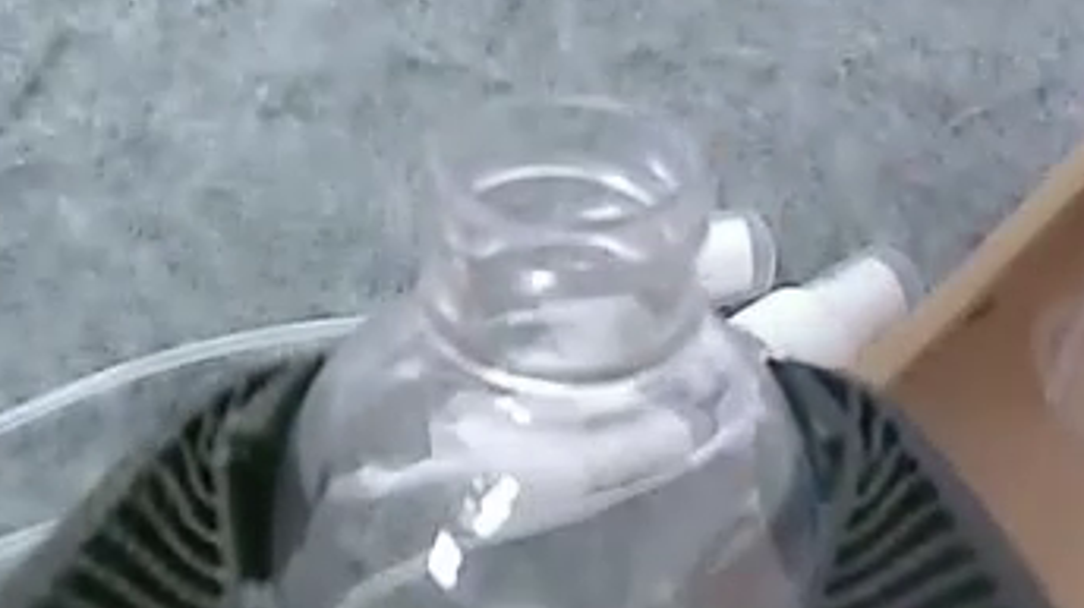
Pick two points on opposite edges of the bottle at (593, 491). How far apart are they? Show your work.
Real span ≈ 4.3 cm
Edges: (282, 491), (808, 491)
Span in pixels = 808 − 282 = 526 px
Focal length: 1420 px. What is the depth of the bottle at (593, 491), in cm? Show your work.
Depth = focal length × real span ÷ span in pixels = 1420 × 4.3 ÷ 526 = 11.6 cm
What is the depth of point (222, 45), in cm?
27.1
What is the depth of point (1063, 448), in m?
0.295
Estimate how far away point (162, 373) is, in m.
0.236
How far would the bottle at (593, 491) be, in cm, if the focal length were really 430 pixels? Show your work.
Depth = focal length × real span ÷ span in pixels = 430 × 4.3 ÷ 526 = 3.5 cm
